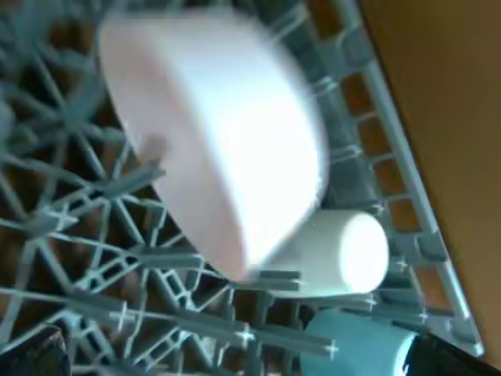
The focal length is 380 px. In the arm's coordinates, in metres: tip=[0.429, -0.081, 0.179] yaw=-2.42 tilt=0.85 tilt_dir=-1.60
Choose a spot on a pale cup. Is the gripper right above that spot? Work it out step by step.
Pale cup: at (342, 254)
Spot straight below the gripper: (65, 302)
Offset right in the image ≈ 0.148 m
Offset up in the image ≈ 0.032 m
Image right, in the arm's axes = (cos(yaw), sin(yaw)) = (cos(-2.42), sin(-2.42)) = (-0.751, -0.661)
Image up, in the arm's axes = (-sin(yaw), cos(yaw)) = (0.661, -0.751)
Move = offset right * image right + offset up * image up = 0.148 * (-0.751, -0.661) + 0.032 * (0.661, -0.751) = (-0.090, -0.122) m
Goal = tip + move = (0.429, -0.081) + (-0.090, -0.122) = (0.339, -0.203) m
Distance to move = sqrt((-0.090)^2 + (-0.122)^2) = 0.152 m
Lined up (within 0.02 m)? 0.152 >= 0.02, so no
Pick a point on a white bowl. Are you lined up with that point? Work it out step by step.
White bowl: at (218, 153)
Spot straight below the gripper: (65, 302)
Offset right in the image ≈ 0.011 m
Offset up in the image ≈ 0.060 m
Image right, in the arm's axes = (cos(yaw), sin(yaw)) = (cos(-2.42), sin(-2.42)) = (-0.751, -0.661)
Image up, in the arm's axes = (-sin(yaw), cos(yaw)) = (0.661, -0.751)
Move = offset right * image right + offset up * image up = 0.011 * (-0.751, -0.661) + 0.060 * (0.661, -0.751) = (0.031, -0.052) m
Goal = tip + move = (0.429, -0.081) + (0.031, -0.052) = (0.460, -0.133) m
Distance to move = sqrt(0.031^2 + (-0.052)^2) = 0.061 m
Lined up (within 0.02 m)? 0.061 >= 0.02, so no
